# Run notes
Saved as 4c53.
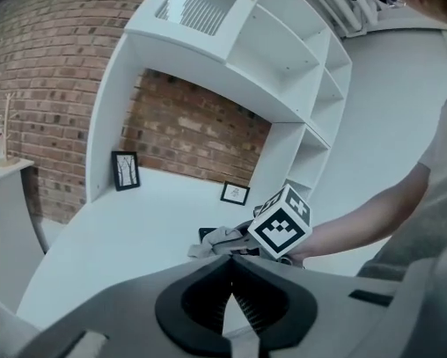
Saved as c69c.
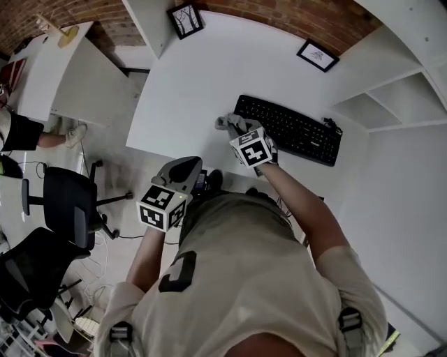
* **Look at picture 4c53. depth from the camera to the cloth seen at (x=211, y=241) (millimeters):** 253
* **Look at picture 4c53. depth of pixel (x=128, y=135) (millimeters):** 558
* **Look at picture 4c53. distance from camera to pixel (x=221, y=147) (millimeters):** 745
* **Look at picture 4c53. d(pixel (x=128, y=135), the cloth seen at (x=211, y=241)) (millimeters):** 631
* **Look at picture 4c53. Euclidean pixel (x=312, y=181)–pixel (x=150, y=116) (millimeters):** 941
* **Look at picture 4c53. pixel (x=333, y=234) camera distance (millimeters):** 172
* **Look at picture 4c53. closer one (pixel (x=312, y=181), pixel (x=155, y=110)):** pixel (x=155, y=110)
